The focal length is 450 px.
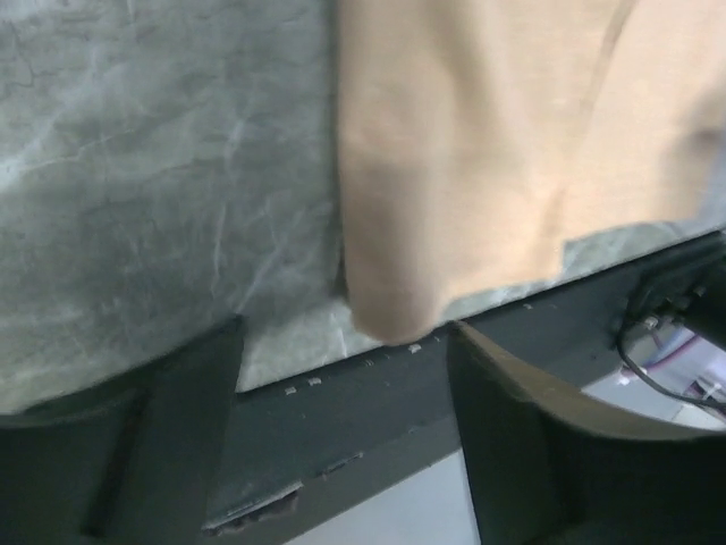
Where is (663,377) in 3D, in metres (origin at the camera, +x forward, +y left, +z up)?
(0.514, -0.353, -0.119)

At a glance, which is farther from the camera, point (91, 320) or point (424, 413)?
point (424, 413)

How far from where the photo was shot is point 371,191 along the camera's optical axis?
0.148 meters

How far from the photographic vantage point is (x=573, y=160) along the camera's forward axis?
0.647 feet

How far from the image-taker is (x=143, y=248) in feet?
0.391

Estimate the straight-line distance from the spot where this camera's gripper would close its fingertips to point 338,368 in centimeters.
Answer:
4.6

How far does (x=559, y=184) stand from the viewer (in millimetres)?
201

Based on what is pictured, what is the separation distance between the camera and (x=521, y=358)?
274 mm

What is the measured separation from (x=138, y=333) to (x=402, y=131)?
102 millimetres

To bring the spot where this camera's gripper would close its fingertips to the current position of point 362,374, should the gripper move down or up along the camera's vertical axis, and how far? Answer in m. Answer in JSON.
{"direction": "down", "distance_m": 0.027}

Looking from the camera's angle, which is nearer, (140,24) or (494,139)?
(140,24)

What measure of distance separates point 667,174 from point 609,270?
0.065m

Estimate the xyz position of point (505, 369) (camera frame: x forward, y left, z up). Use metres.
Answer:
(0.099, -0.032, -0.021)

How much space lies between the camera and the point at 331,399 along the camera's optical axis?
0.645 ft

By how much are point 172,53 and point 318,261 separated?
0.248 ft

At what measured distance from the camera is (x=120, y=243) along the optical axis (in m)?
0.115

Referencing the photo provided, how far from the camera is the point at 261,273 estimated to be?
0.144 metres

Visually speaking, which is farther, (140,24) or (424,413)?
(424,413)

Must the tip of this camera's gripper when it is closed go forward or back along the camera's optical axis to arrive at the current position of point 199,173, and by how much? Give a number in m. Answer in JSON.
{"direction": "back", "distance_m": 0.033}

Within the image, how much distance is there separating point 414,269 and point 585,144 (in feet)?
0.328

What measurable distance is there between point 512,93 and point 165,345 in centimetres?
14.6

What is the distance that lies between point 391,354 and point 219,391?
10.1 cm

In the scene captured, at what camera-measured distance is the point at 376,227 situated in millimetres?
154

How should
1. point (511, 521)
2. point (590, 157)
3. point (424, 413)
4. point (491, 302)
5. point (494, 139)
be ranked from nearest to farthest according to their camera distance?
point (511, 521) → point (494, 139) → point (590, 157) → point (491, 302) → point (424, 413)

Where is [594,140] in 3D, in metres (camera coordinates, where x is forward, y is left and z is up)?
(0.197, -0.105, 0.061)

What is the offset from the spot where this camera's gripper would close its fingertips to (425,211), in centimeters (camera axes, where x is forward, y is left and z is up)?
(1.6, -3.0, 4.1)

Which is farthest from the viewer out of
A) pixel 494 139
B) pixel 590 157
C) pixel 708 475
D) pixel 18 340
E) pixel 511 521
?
pixel 590 157
